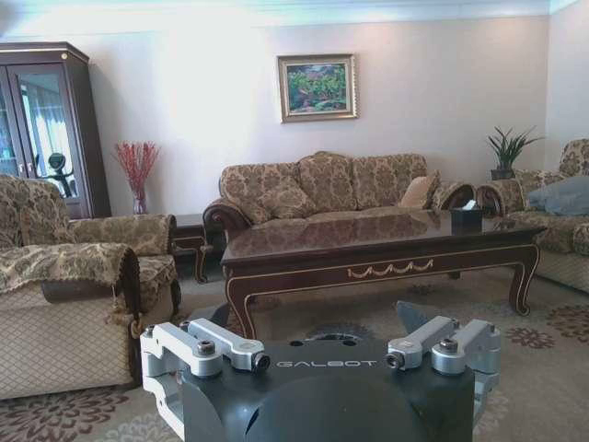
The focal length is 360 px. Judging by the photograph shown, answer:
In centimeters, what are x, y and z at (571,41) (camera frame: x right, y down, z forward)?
(279.4, -187.5, 367.4)

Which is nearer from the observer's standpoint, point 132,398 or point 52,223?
point 132,398

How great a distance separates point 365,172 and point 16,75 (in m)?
3.155

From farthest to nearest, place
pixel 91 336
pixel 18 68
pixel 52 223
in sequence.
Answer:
pixel 18 68, pixel 52 223, pixel 91 336

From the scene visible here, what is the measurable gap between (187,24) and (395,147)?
2414 mm

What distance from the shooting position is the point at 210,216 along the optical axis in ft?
9.238

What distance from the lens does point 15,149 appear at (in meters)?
3.086

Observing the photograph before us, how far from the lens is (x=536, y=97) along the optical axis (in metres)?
3.991

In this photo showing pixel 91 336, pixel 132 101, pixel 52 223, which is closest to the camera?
pixel 91 336

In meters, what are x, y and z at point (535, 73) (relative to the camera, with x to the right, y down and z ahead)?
(2.617, -1.677, 3.948)

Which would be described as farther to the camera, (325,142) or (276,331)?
(325,142)

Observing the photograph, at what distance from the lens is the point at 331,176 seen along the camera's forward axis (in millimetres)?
3554

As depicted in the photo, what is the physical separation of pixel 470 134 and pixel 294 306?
2.906 metres

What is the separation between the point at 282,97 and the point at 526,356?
9.912 feet

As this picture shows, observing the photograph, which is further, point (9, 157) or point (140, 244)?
point (9, 157)

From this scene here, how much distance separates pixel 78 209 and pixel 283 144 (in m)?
2.013

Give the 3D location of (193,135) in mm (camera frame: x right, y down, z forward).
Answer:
(-1027, -905, 3632)

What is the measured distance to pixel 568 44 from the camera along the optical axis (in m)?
3.699

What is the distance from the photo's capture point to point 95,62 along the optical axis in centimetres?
341.9

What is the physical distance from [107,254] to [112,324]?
27.0cm

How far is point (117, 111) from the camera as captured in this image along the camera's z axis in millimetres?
3513

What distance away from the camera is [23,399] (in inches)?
62.18

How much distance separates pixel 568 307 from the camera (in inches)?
81.36
